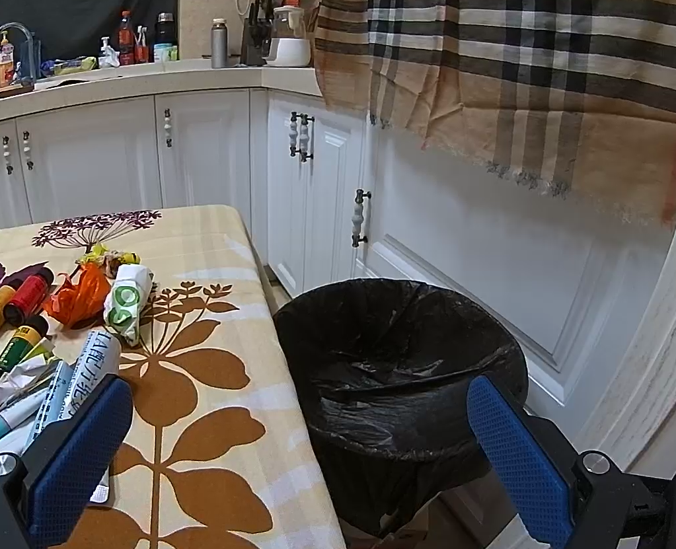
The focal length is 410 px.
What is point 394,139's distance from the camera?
0.661 metres

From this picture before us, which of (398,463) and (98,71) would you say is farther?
(98,71)

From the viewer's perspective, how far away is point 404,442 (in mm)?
414

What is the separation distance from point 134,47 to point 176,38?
0.186 m

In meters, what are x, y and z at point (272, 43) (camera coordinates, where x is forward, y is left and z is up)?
(1.238, 0.213, 0.799)

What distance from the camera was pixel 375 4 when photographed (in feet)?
1.739

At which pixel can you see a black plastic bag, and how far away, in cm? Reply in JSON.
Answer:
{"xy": [399, 360], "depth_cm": 52.3}

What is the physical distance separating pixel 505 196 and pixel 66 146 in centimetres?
112.2

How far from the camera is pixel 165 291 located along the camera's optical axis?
1.052 ft

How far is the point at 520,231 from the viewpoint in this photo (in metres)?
0.469

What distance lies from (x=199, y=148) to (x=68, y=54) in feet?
2.794

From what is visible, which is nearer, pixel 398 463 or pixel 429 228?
pixel 398 463

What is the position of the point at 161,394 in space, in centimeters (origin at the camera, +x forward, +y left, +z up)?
(22.5, 10.6, -7.4)

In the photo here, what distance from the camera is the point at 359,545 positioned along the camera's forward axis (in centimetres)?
44.6

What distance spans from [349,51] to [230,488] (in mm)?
656

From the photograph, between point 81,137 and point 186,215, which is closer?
point 186,215

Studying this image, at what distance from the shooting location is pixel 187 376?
24.0 cm

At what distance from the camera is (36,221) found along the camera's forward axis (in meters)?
0.985
